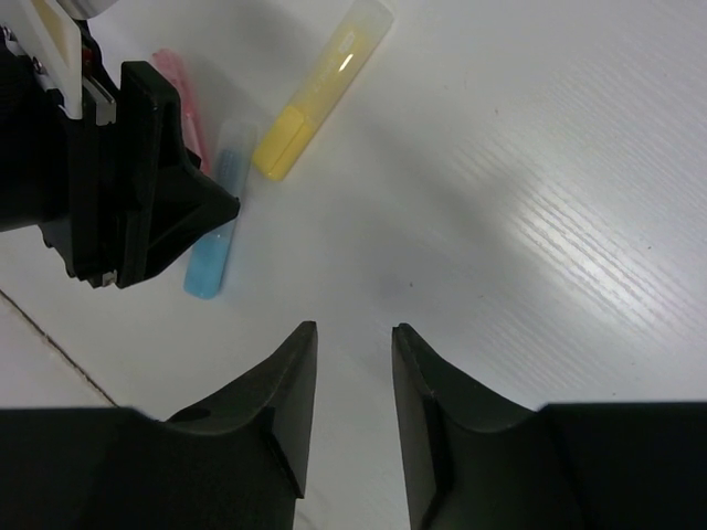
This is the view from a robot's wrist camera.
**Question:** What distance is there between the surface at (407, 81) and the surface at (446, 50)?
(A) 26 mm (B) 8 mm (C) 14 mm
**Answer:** A

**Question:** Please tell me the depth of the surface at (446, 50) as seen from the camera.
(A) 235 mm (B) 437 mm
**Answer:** A

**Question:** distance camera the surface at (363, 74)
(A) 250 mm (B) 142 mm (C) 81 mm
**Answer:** A

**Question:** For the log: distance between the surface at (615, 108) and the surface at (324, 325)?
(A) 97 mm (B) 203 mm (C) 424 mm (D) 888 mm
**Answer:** B

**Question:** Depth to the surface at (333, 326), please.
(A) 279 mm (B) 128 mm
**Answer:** A

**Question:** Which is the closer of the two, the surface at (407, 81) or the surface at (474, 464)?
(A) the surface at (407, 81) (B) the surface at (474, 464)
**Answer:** B

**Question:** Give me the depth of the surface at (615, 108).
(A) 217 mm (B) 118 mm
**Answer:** A

